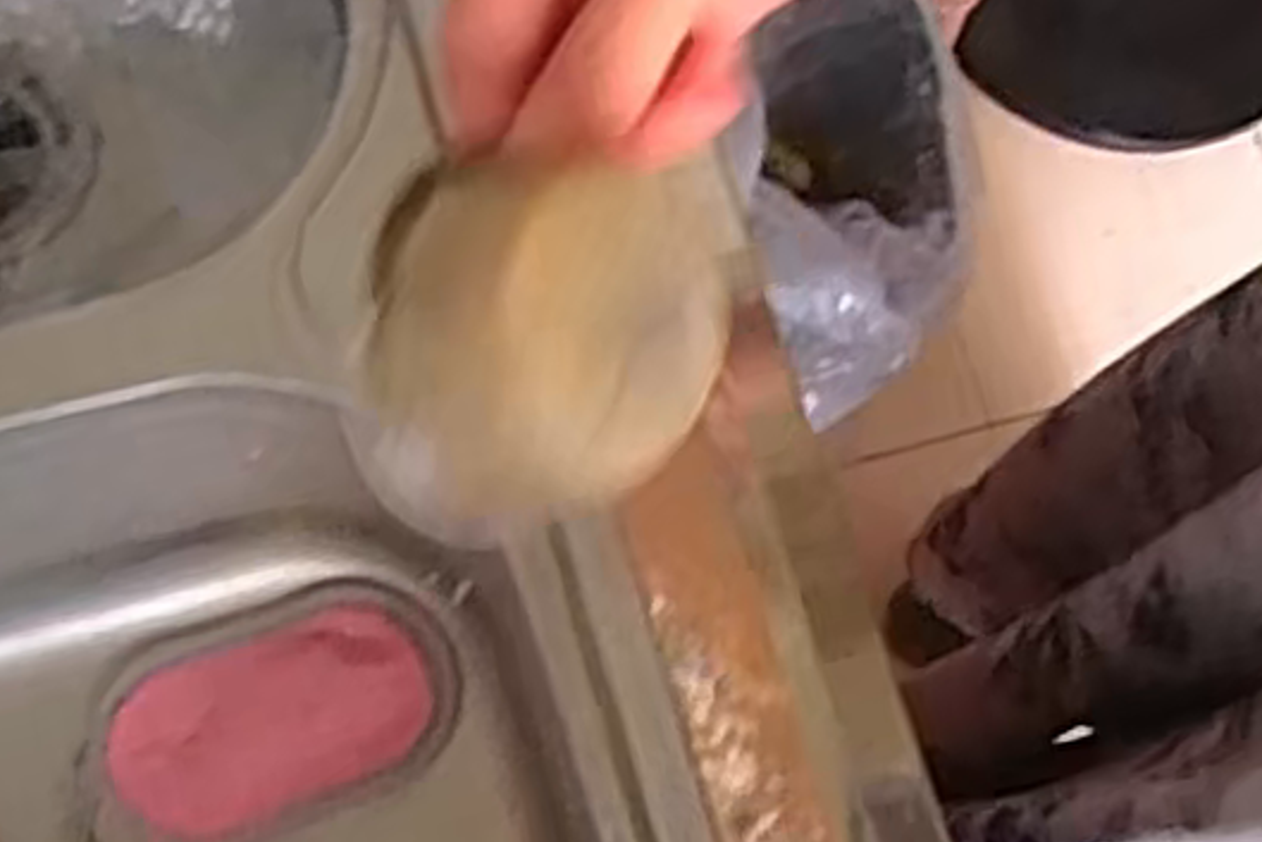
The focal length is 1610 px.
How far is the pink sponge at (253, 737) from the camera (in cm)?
61.9
